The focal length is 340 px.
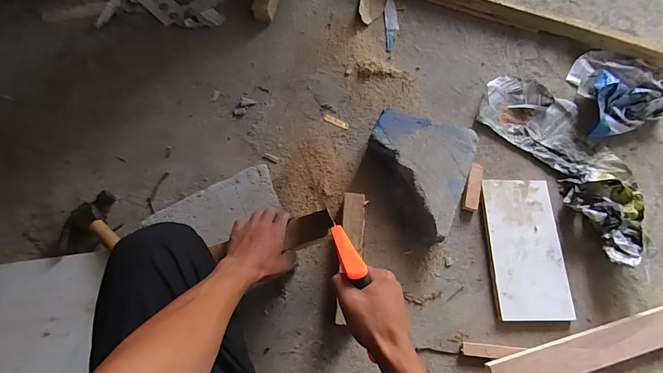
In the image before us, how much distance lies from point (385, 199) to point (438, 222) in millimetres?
126

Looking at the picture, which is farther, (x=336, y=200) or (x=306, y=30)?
(x=306, y=30)

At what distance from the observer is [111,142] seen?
735 millimetres

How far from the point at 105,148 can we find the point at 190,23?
359 millimetres

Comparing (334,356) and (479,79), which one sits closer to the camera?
(334,356)

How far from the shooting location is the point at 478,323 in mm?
635

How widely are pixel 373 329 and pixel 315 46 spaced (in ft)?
2.261

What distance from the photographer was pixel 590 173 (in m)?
0.696

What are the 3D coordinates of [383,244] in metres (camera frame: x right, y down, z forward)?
(0.105, 0.117, 0.684)

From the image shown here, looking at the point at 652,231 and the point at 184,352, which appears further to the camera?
the point at 652,231

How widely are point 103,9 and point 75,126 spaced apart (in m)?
0.333

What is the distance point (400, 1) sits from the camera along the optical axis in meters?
0.871

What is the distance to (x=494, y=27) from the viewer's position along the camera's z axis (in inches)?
33.24

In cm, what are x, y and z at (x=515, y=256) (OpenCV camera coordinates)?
(35.5, 13.5, 66.0)

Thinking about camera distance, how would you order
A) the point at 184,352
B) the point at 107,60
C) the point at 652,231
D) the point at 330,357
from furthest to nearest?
the point at 107,60 > the point at 652,231 > the point at 330,357 > the point at 184,352

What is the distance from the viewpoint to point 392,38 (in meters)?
0.837

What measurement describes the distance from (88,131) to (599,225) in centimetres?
106.8

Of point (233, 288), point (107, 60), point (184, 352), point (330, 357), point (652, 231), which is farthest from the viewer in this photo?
point (107, 60)

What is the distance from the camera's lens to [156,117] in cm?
75.4

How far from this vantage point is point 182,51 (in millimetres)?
806

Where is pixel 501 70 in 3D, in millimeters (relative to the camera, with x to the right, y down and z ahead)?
(404, -276, 810)

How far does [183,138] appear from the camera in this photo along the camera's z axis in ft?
2.444

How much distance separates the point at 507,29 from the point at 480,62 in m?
0.121
